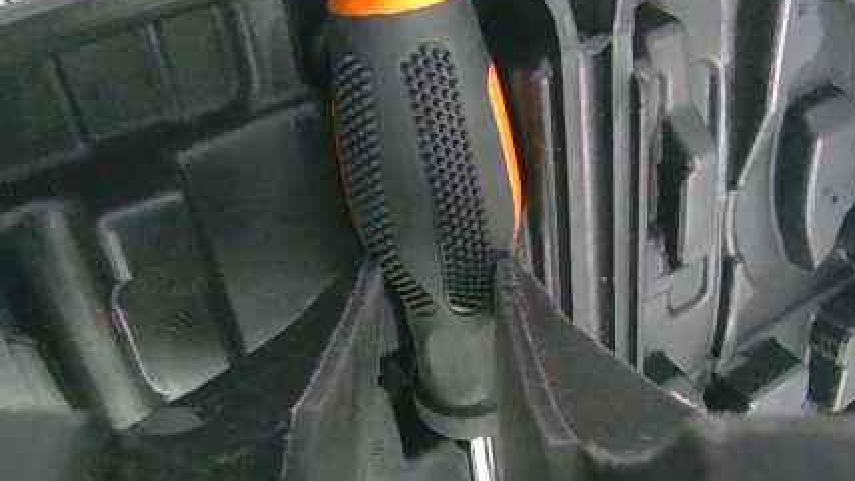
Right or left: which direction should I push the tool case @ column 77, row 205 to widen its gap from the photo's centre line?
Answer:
left
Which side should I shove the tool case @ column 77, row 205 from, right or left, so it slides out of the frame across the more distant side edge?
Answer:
left
